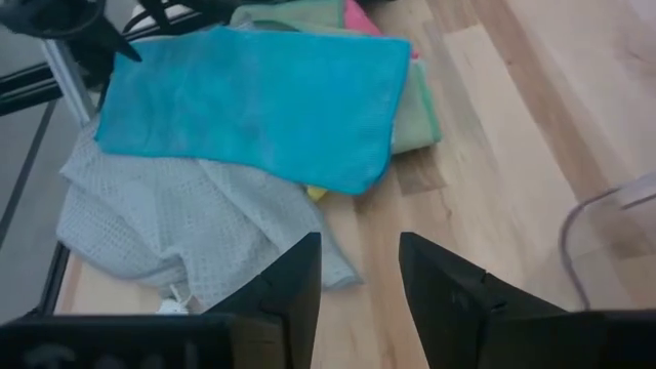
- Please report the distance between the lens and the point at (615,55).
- Approximately 31.2 centimetres.
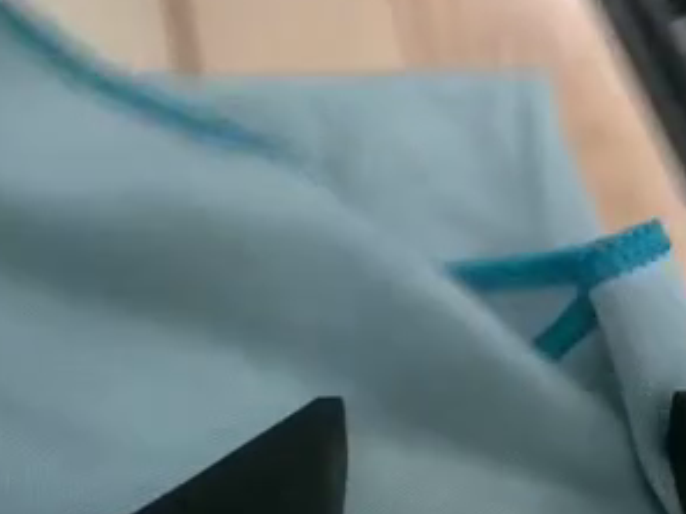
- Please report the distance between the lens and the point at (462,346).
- Approximately 10.9 centimetres.
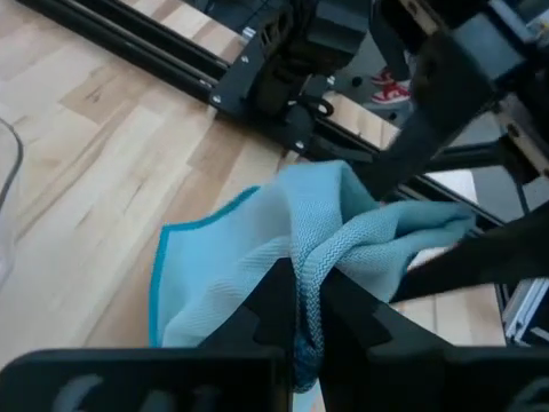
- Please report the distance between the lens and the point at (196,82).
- Approximately 42.7 centimetres.
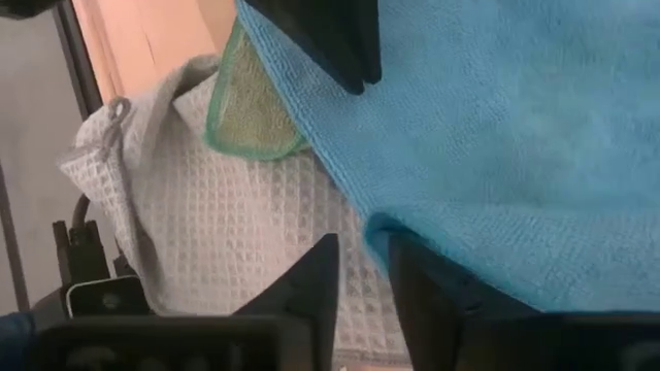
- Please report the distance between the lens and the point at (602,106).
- Approximately 12.7 centimetres.
